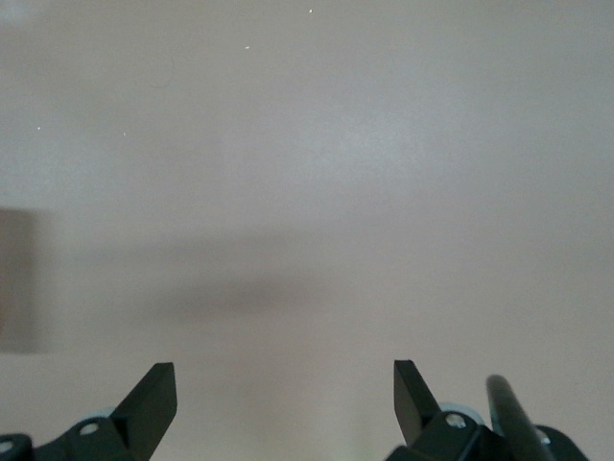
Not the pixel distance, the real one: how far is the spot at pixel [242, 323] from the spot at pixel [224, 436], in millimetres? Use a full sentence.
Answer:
The 3D distance between the spot at pixel [242, 323] and the spot at pixel [224, 436] comes to 218 mm.
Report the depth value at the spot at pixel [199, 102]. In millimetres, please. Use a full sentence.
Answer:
The spot at pixel [199, 102] has a depth from the camera of 593 mm.
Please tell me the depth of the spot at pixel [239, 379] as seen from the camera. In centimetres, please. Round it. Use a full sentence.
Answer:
The spot at pixel [239, 379] sits 65 cm from the camera.
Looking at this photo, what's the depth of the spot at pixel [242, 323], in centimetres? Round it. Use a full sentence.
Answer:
Seen from the camera, the spot at pixel [242, 323] lies at a depth of 64 cm.
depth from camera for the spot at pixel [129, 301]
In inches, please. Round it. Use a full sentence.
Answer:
Measured from the camera, the spot at pixel [129, 301] is 25 in away.
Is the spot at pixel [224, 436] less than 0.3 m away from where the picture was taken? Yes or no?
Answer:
no
